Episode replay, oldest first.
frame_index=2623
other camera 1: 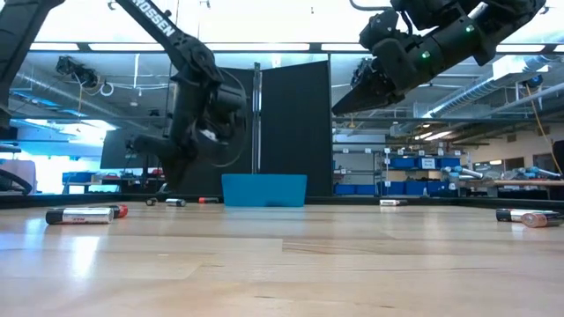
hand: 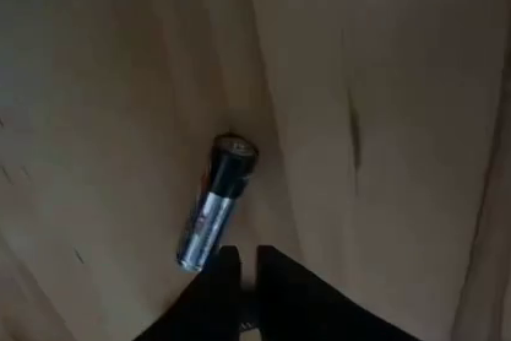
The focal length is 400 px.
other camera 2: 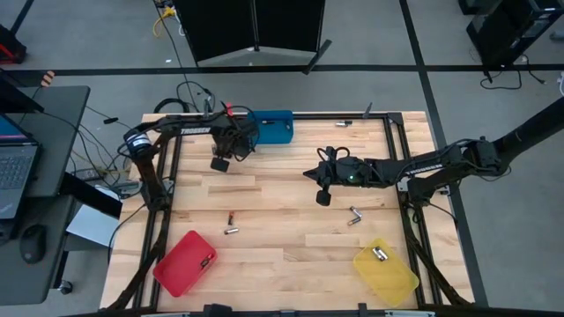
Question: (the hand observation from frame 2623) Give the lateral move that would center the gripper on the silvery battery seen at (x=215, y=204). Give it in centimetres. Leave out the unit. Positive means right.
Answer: -0.9

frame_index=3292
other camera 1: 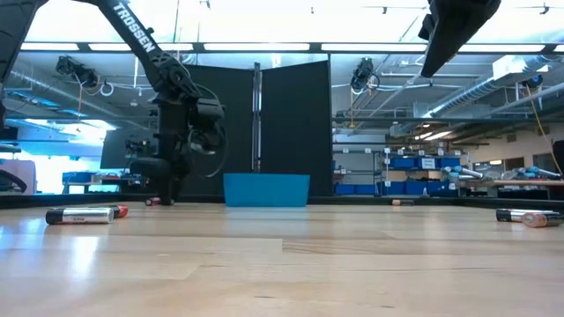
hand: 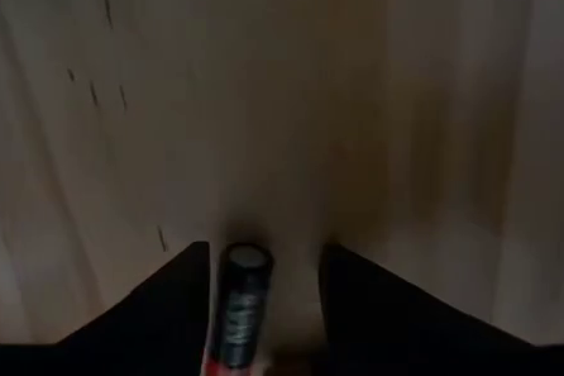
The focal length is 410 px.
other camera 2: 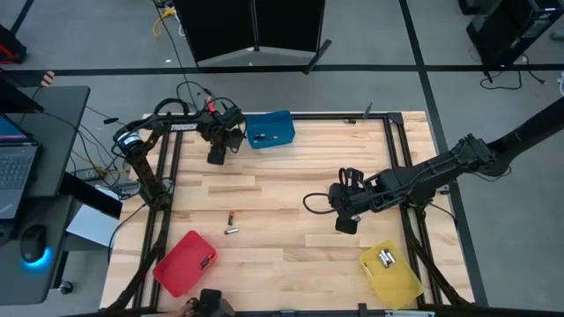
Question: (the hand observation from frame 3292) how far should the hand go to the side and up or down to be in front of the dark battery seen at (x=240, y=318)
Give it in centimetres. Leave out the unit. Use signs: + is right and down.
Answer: [-0.7, +0.9]

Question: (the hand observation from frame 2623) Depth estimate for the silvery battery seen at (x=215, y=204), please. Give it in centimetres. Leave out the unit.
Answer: 12.1

